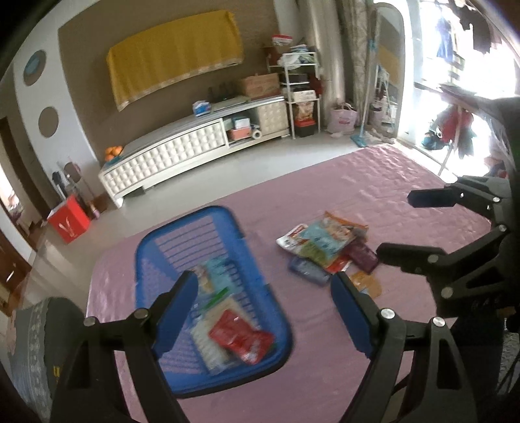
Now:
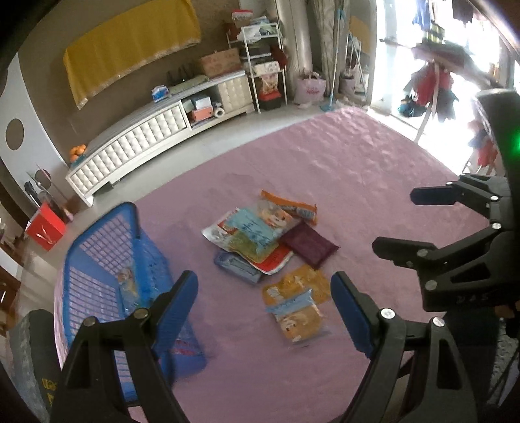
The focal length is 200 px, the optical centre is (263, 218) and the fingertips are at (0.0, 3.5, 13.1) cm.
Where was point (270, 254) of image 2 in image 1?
[334, 261]
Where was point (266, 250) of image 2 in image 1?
[333, 257]
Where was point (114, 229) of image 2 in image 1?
[197, 229]
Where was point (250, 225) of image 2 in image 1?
[320, 237]
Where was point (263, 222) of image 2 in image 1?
[330, 236]
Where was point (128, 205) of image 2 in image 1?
[219, 208]
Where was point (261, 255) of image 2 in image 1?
[328, 262]
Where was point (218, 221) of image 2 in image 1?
[289, 232]
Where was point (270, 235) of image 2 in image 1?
[337, 246]
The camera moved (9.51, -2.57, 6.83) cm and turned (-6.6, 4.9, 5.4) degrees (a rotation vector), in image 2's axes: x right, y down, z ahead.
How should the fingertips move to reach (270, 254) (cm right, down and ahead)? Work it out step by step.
Same point in image 1: (334, 261)
Lens distortion: too large to triangulate
Depth by eye ~ 28.9 cm
Right of the camera = (x - centre x) * depth / focal length = (270 - 263) * 28.9 / 200 = 1.0 cm
Down from the camera = (y - centre y) * depth / focal length = (254 - 218) * 28.9 / 200 = 5.2 cm
From the fingertips = (right, down, depth) - fingertips = (1.0, 5.2, 28.9) - (0.0, 3.5, 13.1) = (1.0, 1.7, 15.8) cm
If I closed now, would that point be between the fingertips? no
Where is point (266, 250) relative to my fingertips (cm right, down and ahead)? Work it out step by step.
Same point in image 1: (333, 257)
Lens distortion: too large to triangulate
Depth by eye ~ 28.5 cm
Right of the camera = (x - centre x) * depth / focal length = (266 - 263) * 28.5 / 200 = 0.4 cm
Down from the camera = (y - centre y) * depth / focal length = (250 - 218) * 28.5 / 200 = 4.6 cm
From the fingertips = (right, down, depth) - fingertips = (0.4, 4.6, 28.5) - (0.0, 3.5, 13.1) = (0.4, 1.1, 15.4) cm
If I closed now, would that point be between the fingertips? no
